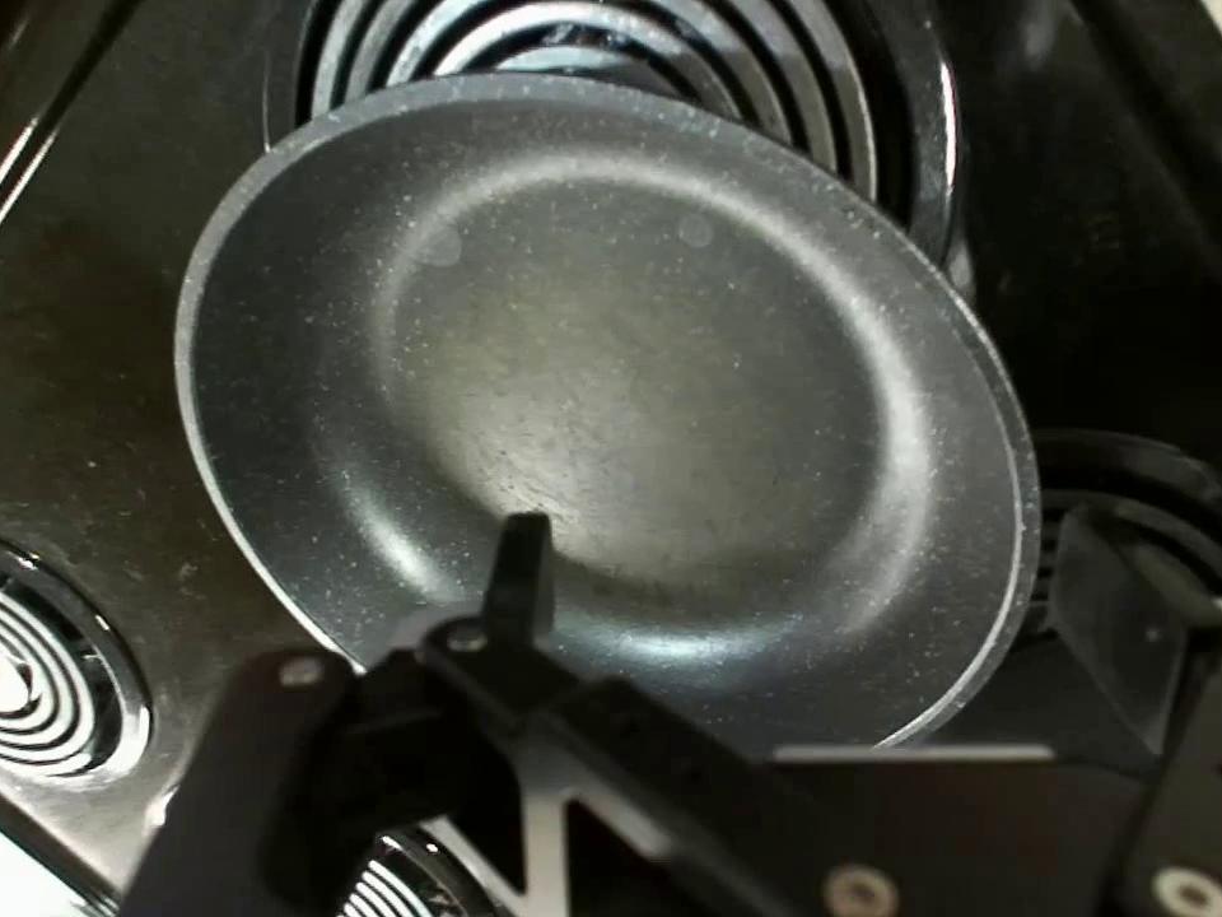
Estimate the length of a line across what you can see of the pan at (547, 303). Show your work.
True size ~ 25.5 cm
Opposite edges: (181, 305), (1035, 498)
Size in the image = sqrt((1035 - 181)**2 + (498 - 305)**2) = 876 px
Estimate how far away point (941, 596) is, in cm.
29.8
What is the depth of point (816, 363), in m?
0.31
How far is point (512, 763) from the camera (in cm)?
9.9
